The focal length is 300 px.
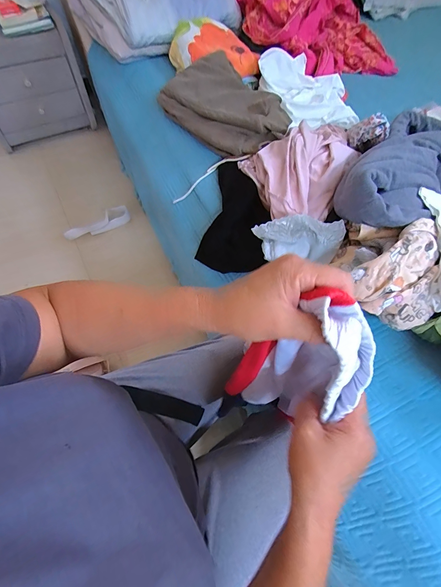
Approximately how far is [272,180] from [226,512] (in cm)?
63.8

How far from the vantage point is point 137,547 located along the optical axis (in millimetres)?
227

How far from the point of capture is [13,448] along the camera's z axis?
0.668 feet

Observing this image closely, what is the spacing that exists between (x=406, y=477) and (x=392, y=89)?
4.243 feet

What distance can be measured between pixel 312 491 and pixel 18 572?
0.220 metres

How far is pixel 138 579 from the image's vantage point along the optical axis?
21.3cm

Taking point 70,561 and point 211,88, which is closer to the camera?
point 70,561

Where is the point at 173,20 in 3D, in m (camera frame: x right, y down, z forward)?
(-0.176, -1.026, 1.109)

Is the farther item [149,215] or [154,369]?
[149,215]

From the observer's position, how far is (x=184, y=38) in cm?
102.8

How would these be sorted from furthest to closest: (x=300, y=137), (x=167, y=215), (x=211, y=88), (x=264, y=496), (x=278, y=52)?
1. (x=167, y=215)
2. (x=278, y=52)
3. (x=211, y=88)
4. (x=300, y=137)
5. (x=264, y=496)

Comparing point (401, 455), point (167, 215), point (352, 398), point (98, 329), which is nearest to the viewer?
point (352, 398)

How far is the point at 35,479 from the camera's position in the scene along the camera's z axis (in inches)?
8.00

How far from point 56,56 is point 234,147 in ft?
3.589

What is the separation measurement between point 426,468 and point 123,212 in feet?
4.302

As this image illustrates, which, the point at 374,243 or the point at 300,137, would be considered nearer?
the point at 374,243

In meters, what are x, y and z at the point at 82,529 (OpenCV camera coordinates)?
(-0.098, 0.167, 0.210)

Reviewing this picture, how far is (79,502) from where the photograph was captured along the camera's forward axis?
21.9 centimetres

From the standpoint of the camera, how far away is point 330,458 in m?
0.270

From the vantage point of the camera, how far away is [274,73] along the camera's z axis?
970mm

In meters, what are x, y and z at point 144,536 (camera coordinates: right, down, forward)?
(-0.061, 0.195, 0.237)

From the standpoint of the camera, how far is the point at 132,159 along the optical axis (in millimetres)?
1414

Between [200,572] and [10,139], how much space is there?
1872 mm
